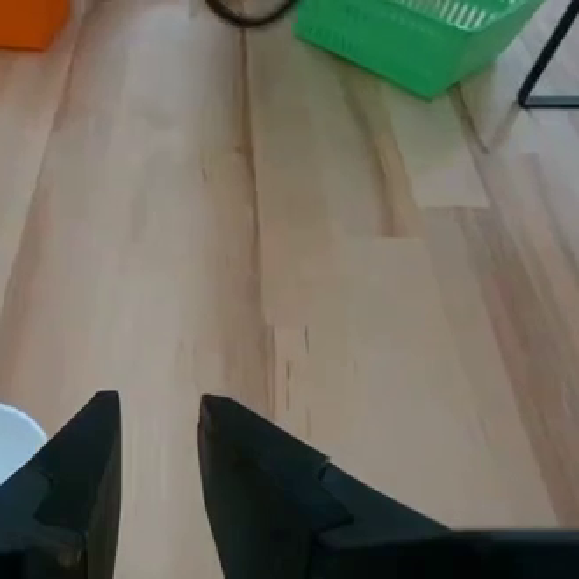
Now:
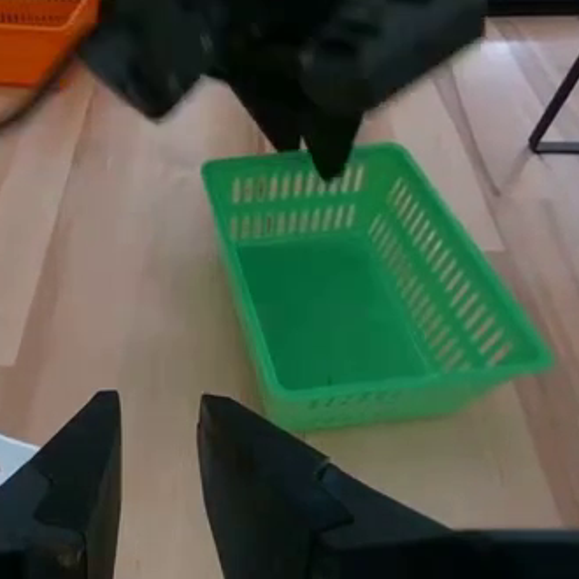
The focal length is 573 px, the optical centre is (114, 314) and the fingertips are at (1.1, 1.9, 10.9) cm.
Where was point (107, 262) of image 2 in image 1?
[90, 226]
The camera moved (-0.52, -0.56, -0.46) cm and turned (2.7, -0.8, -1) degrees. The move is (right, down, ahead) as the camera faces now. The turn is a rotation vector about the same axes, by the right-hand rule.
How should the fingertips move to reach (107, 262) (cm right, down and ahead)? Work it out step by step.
In image 1: (90, 226)
Lens distortion: small
Corrected for the turn = (90, 226) rotated by (-2.7, 0.8, 1) degrees = (99, 253)
Parallax in y = 253 - 262 = -9 px, too small to triangulate
Depth by eye: about 34.9 cm
Right of the camera = (x - centre x) * depth / focal length = (107 - 114) * 34.9 / 573 = -0.4 cm
Down from the camera = (y - centre y) * depth / focal length = (262 - 314) * 34.9 / 573 = -3.2 cm
From the fingertips = (right, down, depth) - fingertips = (-0.4, -3.2, 34.9) - (1.1, 1.9, 10.9) = (-1.5, -5.1, 24.0) cm
Would the fingertips close on that exact spot? no
